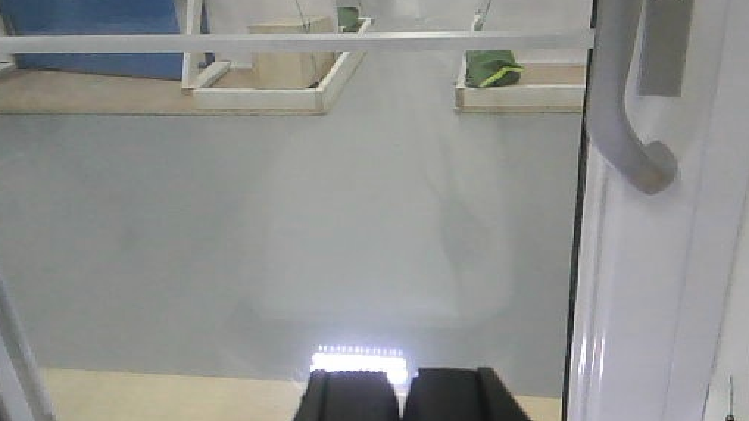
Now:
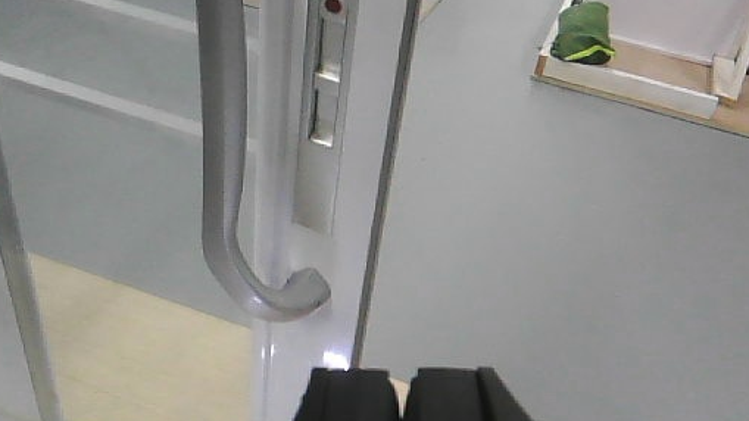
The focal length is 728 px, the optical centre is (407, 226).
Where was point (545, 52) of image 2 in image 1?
[460, 85]
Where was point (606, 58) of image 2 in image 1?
[517, 75]
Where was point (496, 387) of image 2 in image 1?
on the gripper
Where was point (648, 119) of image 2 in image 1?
[570, 119]
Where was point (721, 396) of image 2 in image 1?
hidden
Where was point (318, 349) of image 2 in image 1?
[250, 247]
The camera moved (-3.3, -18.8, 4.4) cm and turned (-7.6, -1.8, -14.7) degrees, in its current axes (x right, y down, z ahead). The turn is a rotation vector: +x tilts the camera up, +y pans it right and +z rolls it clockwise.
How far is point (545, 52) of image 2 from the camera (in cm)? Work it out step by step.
Same point in image 1: (460, 85)
Lens distortion: small
Without the rotation = (460, 85) rotated by (7.6, 1.8, 14.7) degrees = (533, 4)
Shift in y = 4 - 52 = -48 px
Pixels from centre = 4 - 226 = -222 px
Depth = (focal length * move down - pixels from centre * move ahead) / shift = (728 * (-18.8) - (-222) * 4.4) / (-48) = (-13686.4 - (-976.8)) / (-48) = -12709.6 / (-48) = 264.8 cm
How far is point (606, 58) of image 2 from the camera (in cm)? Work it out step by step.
Same point in image 1: (517, 75)
Lens distortion: small
Without the rotation = (517, 75) rotated by (7.6, 1.8, 14.7) degrees = (593, 8)
Shift in y = 8 - 58 = -50 px
Pixels from centre = 8 - 226 = -218 px
Depth = (focal length * move down - pixels from centre * move ahead) / shift = (728 * (-18.8) - (-218) * 4.4) / (-50) = (-13686.4 - (-959.2)) / (-50) = -12727.2 / (-50) = 254.5 cm
